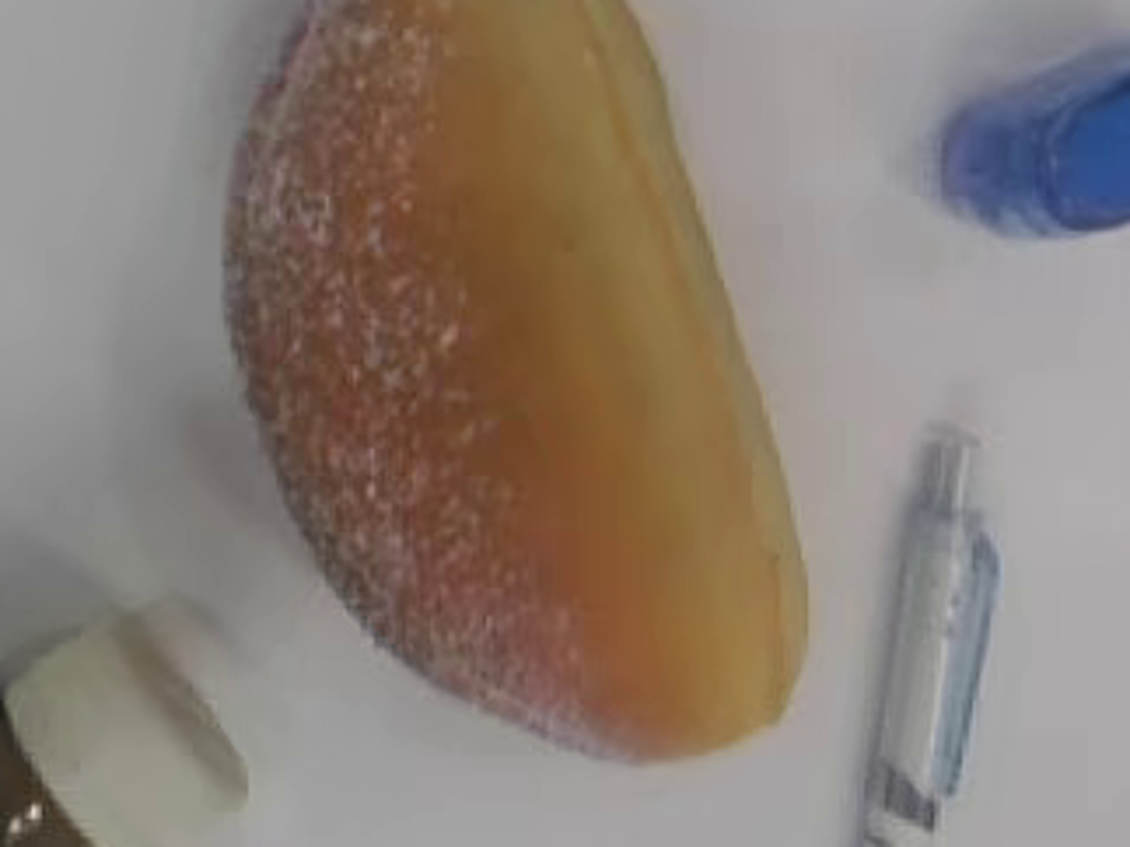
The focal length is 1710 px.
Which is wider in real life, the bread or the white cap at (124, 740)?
bread
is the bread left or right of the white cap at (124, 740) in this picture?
right
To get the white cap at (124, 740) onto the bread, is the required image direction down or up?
up
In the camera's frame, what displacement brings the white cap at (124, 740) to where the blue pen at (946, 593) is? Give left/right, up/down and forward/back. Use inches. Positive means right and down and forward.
(4.5, -0.7, 2.0)
